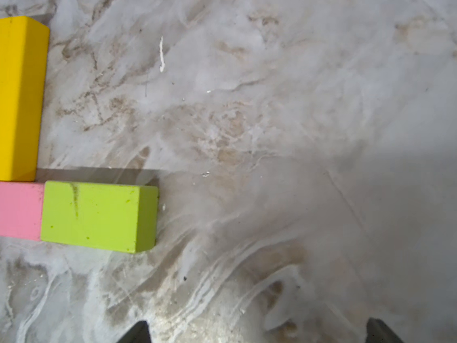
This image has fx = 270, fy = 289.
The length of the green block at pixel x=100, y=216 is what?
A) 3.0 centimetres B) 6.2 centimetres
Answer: B) 6.2 centimetres
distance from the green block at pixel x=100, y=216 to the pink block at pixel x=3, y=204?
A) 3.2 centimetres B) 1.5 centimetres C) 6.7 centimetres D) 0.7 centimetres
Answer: C) 6.7 centimetres
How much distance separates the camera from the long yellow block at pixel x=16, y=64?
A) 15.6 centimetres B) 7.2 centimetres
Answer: A) 15.6 centimetres
